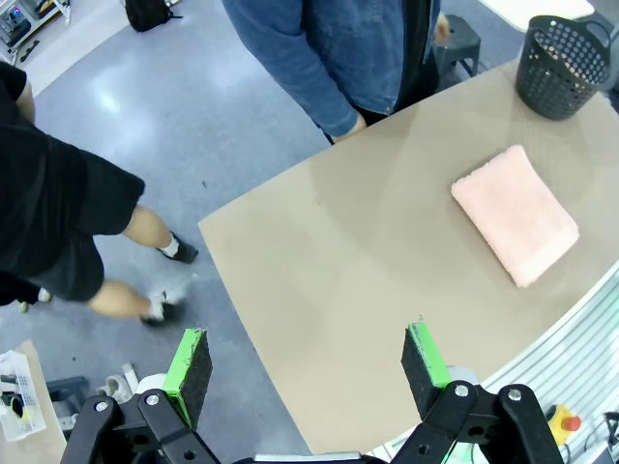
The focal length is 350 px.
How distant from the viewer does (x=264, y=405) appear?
57.80 inches

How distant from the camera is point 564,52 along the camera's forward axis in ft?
2.245

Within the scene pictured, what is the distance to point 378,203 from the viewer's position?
72.6 centimetres

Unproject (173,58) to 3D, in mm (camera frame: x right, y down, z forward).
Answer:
(-1000, -1323, 2231)

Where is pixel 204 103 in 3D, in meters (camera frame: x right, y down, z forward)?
(-0.651, -0.834, 2.022)

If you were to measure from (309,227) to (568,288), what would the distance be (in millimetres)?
590

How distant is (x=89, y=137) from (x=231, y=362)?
1.883m

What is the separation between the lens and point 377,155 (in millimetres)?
759

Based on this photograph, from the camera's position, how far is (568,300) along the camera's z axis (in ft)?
1.975

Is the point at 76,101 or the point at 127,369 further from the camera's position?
the point at 76,101

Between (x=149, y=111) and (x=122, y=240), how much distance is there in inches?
35.50

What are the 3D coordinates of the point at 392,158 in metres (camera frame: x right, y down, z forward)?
(0.186, -0.176, 0.753)

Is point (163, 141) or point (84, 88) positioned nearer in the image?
point (163, 141)

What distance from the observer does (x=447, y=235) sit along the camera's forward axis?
0.685 m

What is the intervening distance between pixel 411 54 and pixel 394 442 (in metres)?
0.848

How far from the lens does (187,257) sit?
5.554ft

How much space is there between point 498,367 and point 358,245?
38.4 centimetres

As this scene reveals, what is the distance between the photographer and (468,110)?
2.513 ft

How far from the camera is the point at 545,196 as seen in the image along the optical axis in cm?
61.8

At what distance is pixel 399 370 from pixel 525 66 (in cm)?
76.5

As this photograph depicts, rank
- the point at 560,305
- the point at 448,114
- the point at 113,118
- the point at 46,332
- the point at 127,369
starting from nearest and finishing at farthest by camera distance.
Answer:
the point at 560,305
the point at 448,114
the point at 127,369
the point at 46,332
the point at 113,118

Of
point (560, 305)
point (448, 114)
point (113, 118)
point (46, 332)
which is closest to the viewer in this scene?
point (560, 305)

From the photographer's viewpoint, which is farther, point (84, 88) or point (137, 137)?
point (84, 88)
